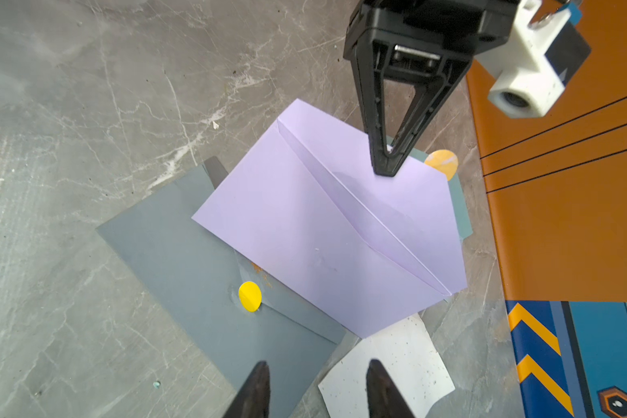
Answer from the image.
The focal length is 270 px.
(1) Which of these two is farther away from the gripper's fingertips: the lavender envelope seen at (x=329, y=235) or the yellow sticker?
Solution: yellow sticker
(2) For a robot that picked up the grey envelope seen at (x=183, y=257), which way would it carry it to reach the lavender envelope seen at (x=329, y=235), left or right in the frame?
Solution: right
